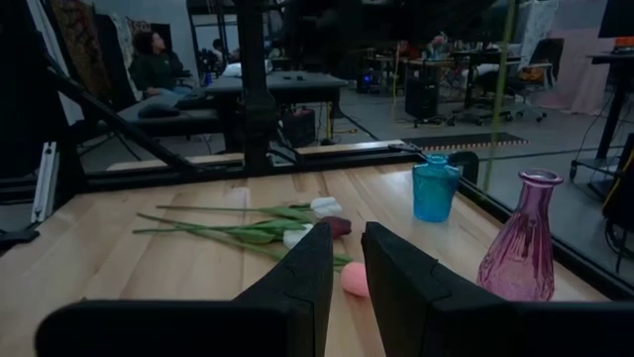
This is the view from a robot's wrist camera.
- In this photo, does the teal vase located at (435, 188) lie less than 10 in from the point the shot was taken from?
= No.
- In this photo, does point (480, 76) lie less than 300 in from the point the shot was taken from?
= Yes.
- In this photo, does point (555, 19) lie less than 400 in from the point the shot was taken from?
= Yes.
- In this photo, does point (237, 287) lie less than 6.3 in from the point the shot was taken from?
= No.
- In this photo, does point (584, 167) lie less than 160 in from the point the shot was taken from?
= Yes.
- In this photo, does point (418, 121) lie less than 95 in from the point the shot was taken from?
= No.
